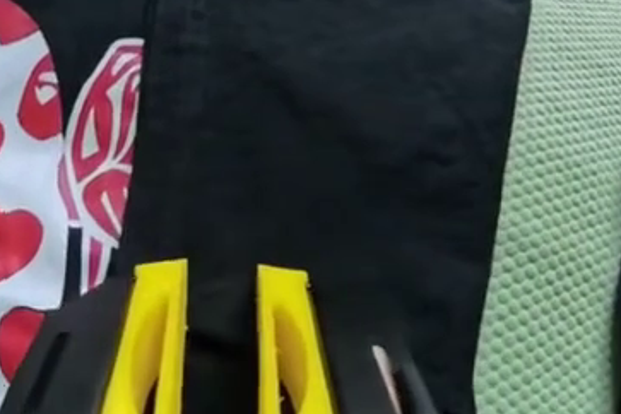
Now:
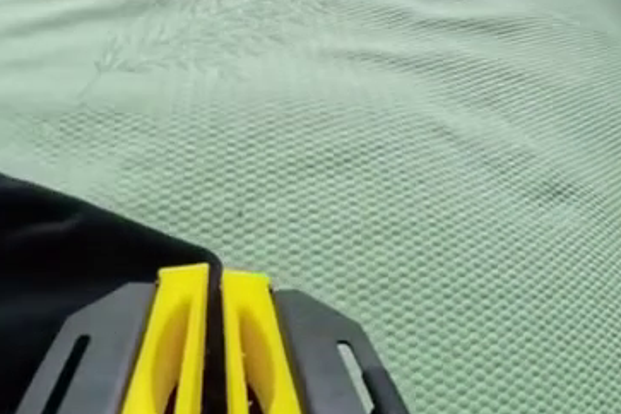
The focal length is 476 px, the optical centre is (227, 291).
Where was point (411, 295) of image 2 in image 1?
out of view
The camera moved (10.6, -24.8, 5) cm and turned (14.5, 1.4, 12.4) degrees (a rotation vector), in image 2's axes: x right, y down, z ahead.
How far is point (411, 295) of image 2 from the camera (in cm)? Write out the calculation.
Match in image 1: out of view, so can't triangulate
Depth ~ 26.7 cm
